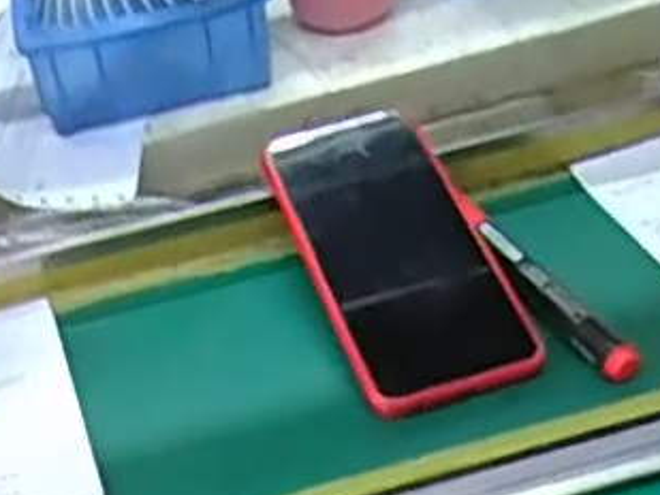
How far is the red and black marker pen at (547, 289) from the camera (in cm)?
55.0
